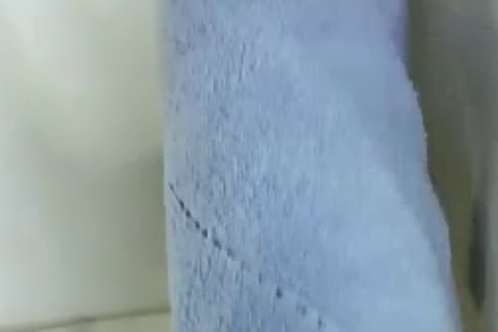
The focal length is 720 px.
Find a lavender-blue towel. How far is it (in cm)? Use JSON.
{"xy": [295, 228], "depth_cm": 14.4}
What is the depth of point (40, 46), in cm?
23.7
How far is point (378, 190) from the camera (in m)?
0.150
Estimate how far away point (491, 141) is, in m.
0.157
